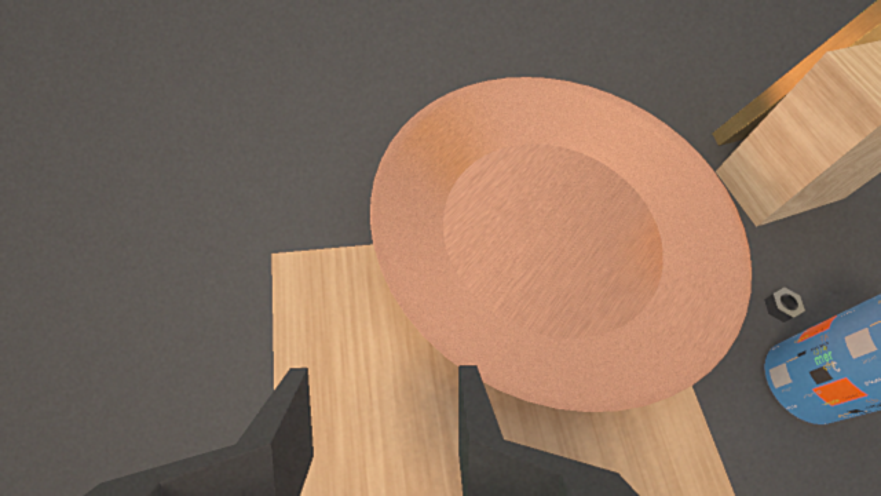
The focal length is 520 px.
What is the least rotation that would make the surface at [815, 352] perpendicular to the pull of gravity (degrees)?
90 deg

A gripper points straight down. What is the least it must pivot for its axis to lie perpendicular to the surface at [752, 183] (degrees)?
90 deg

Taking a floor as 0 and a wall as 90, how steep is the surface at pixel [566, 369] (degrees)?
23 deg

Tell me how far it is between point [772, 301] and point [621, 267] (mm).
104 mm

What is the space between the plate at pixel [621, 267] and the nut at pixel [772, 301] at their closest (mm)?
28 mm

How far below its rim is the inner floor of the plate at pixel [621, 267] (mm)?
21 mm

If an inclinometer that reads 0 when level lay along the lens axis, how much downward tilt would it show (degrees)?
60 deg

